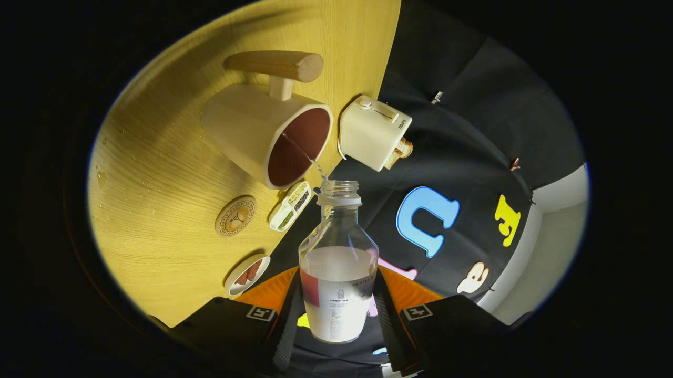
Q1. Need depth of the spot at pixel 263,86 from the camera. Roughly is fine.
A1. The camera is 10 centimetres from the spot at pixel 263,86.

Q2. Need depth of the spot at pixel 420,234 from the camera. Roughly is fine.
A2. The camera is 68 centimetres from the spot at pixel 420,234.

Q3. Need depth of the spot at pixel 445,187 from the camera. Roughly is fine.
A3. The camera is 73 centimetres from the spot at pixel 445,187.

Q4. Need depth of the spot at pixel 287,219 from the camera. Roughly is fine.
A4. The camera is 38 centimetres from the spot at pixel 287,219.

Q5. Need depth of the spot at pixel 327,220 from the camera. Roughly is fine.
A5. The camera is 11 centimetres from the spot at pixel 327,220.

